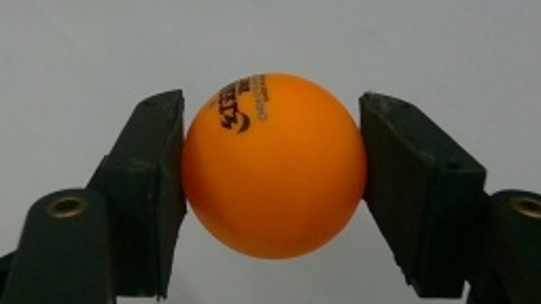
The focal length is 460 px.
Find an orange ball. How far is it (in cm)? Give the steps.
Location: (274, 156)
Endpoints: (274, 75), (274, 258)
Size in pixels = 258 - 75 = 183 px
True size ≈ 3.5 cm
Distance from the camera = focal length × true size / size in pixels = 460 × 3.5 / 183 = 8.8 cm
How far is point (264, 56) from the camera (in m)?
0.242
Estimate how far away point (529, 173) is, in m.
0.211
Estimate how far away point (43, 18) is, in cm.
24.7
